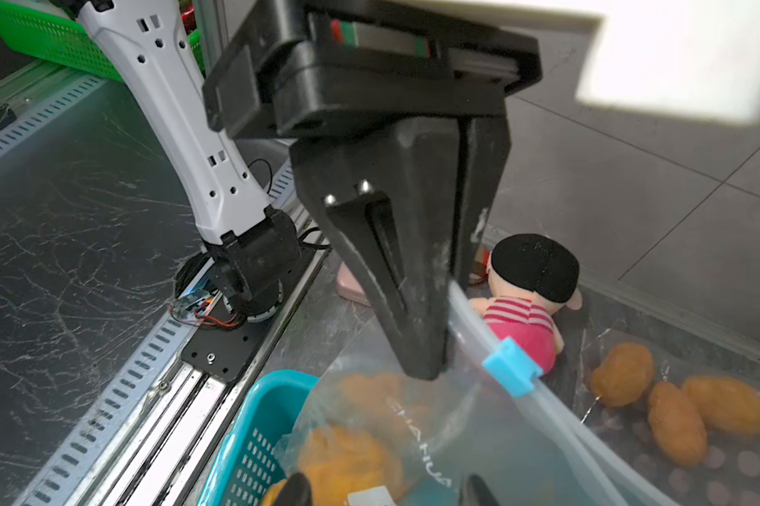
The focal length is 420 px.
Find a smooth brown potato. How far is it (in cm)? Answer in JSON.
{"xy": [623, 376], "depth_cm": 50.0}
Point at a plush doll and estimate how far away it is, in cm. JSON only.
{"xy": [532, 264], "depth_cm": 53.2}
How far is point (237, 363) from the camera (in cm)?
47.4
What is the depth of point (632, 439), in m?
0.505
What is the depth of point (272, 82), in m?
0.104
